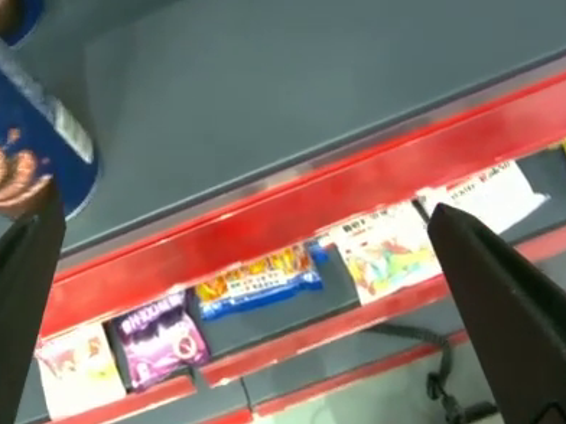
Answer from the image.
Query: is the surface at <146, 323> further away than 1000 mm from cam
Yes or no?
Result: no
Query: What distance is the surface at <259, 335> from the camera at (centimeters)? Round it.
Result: 61 cm
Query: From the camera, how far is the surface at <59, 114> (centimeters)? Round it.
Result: 22 cm
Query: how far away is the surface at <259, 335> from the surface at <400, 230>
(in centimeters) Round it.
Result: 22 cm
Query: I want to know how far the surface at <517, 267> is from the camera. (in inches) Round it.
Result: 4 in
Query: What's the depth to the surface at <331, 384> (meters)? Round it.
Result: 0.98 m
